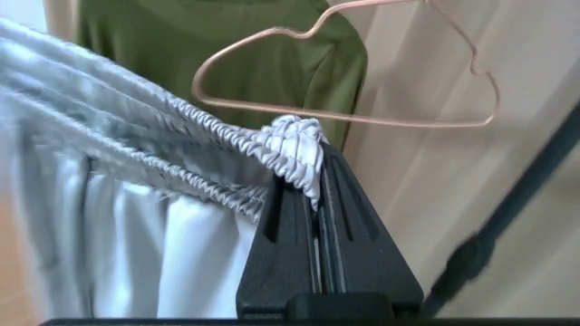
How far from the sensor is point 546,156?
0.251m

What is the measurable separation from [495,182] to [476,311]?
0.992 feet

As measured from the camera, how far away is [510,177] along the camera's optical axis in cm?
48.5

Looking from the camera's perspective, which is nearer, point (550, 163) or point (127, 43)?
point (550, 163)

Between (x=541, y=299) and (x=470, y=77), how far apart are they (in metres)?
0.430

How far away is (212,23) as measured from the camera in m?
0.428

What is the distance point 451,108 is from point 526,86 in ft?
0.333

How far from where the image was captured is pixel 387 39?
492 mm

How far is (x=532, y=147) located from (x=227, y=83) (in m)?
0.494

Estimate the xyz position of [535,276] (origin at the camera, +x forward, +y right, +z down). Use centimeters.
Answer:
(52.4, 44.5, 20.3)

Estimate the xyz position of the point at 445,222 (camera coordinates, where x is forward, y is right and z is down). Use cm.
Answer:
(56.8, 30.5, 11.3)

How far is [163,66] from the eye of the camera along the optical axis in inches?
17.59

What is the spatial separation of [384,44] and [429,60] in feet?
0.253

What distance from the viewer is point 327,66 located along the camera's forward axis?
497 millimetres

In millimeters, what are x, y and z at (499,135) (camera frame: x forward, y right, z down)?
(468, 341, -47)

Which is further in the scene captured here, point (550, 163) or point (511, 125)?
point (511, 125)

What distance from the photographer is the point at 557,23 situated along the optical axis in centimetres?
38.4

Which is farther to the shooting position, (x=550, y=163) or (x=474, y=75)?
(x=474, y=75)

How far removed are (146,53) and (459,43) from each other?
474mm

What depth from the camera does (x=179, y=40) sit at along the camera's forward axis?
0.433 m

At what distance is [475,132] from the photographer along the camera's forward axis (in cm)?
48.6
